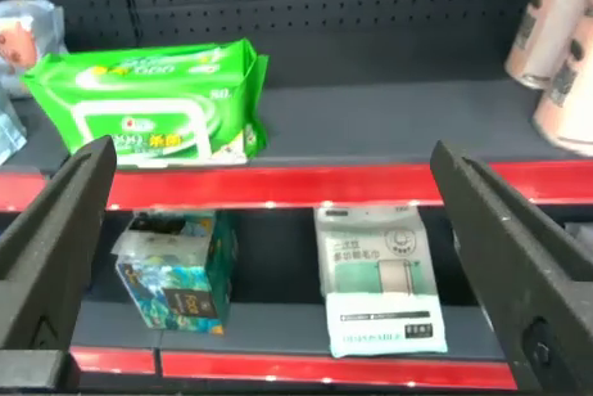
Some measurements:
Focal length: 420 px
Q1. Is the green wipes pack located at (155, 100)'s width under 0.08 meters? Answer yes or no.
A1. No

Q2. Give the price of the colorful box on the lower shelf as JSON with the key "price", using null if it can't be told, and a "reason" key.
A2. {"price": null, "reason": "The photo doesn't show what the box costs."}

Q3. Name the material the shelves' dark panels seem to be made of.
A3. Painted metal

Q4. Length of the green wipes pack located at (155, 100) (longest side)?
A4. Roughly 0.185 meters

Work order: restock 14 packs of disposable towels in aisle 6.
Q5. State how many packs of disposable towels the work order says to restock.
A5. The work order says to restock 14 packs.

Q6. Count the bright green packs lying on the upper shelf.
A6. One pack

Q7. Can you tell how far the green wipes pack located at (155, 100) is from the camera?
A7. Roughly 0.345 meters

